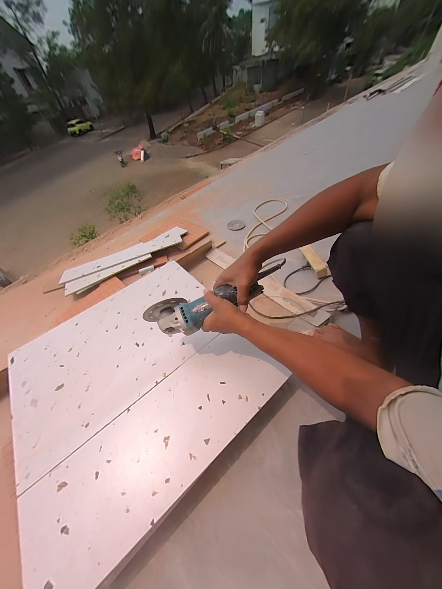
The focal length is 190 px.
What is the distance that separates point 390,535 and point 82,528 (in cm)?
48.0

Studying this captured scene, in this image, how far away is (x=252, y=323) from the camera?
1.178 ft

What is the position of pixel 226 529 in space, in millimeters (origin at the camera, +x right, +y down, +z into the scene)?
(11, 486, 403)

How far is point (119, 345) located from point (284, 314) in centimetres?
54.7

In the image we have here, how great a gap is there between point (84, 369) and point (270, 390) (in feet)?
1.627

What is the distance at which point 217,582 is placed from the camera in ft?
1.208

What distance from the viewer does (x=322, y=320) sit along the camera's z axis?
0.655 m

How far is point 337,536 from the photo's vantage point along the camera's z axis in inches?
6.35

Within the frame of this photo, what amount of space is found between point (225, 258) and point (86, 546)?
2.833 ft

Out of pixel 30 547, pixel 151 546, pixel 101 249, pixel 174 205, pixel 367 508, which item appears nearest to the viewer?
pixel 367 508

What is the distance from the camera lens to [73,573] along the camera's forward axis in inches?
12.31

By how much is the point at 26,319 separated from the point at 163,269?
0.612m

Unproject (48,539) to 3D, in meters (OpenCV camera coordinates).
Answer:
(-0.299, 0.423, 0.336)

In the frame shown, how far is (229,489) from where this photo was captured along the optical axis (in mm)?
435

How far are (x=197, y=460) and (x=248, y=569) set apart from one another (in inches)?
8.66

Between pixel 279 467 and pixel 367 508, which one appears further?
pixel 279 467

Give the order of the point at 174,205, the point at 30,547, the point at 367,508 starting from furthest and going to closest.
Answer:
the point at 174,205 > the point at 30,547 > the point at 367,508

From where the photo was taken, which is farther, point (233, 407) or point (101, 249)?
point (101, 249)

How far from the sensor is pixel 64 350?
0.573 m

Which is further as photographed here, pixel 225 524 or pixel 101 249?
pixel 101 249

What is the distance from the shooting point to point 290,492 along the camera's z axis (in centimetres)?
42.8

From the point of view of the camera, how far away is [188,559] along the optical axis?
0.384 m

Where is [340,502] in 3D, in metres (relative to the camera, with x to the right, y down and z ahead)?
(0.102, 0.178, 0.166)
